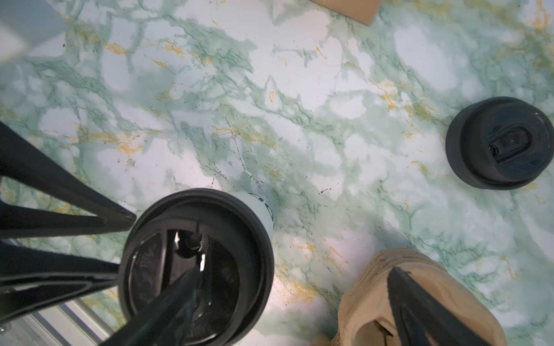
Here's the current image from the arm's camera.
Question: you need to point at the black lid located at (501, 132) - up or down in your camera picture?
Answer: Up, in the camera frame.

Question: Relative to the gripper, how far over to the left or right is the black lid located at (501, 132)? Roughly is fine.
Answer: Something like 21 centimeters to the right.

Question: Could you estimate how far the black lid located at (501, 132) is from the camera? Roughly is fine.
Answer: 19 centimeters or so.

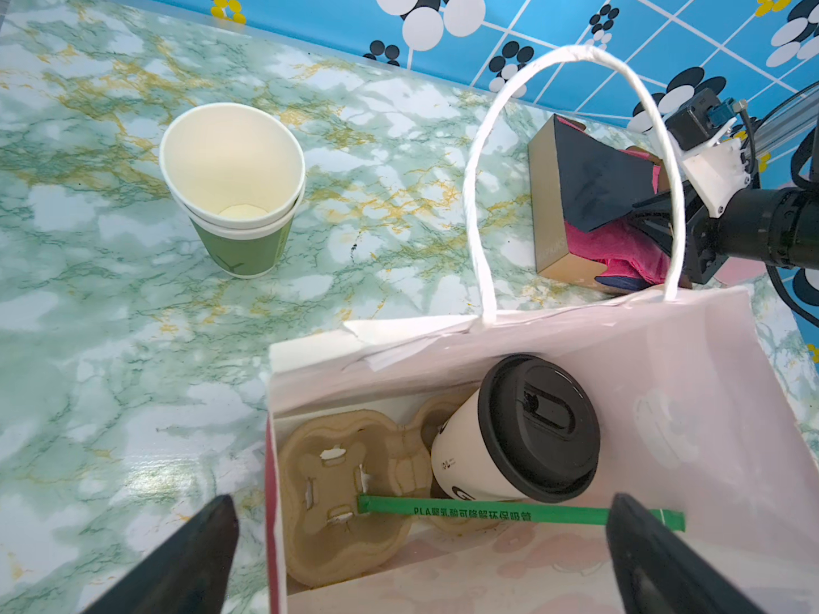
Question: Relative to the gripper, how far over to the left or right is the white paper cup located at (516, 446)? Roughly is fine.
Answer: Something like 6 centimeters to the right.

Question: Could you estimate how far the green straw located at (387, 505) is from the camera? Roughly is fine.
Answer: 28 centimeters or so.

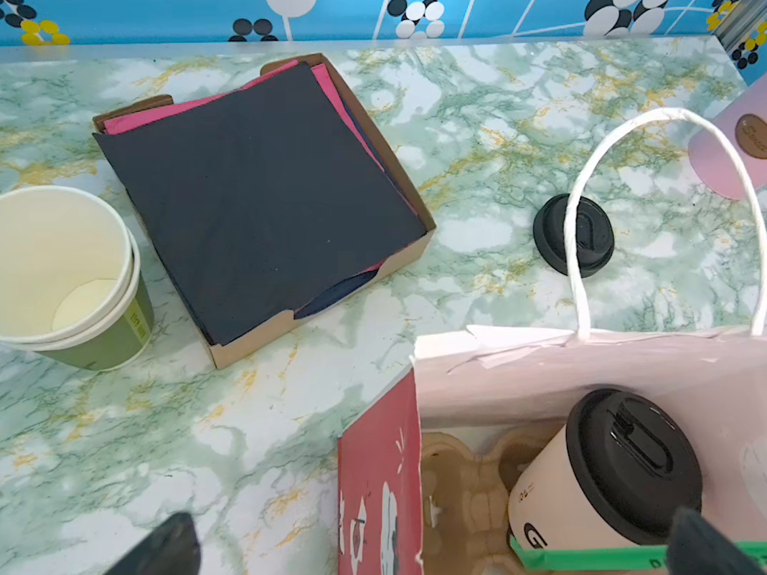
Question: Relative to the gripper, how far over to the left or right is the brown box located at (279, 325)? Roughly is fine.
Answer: Something like 12 centimeters to the left.

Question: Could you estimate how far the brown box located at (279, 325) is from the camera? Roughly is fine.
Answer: 39 centimeters or so.

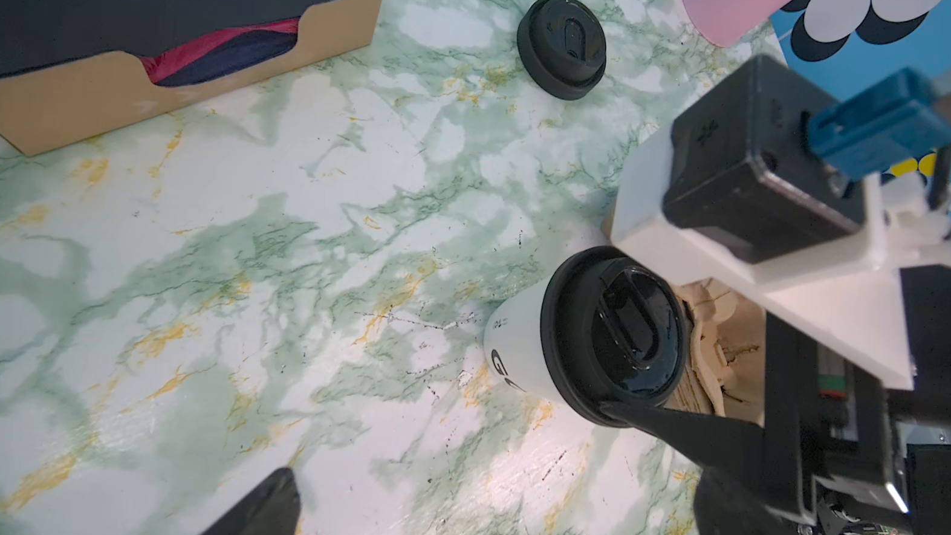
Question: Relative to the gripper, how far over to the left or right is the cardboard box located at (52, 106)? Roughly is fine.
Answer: Something like 20 centimeters to the left.

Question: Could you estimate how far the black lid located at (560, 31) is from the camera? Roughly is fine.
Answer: 36 centimeters or so.

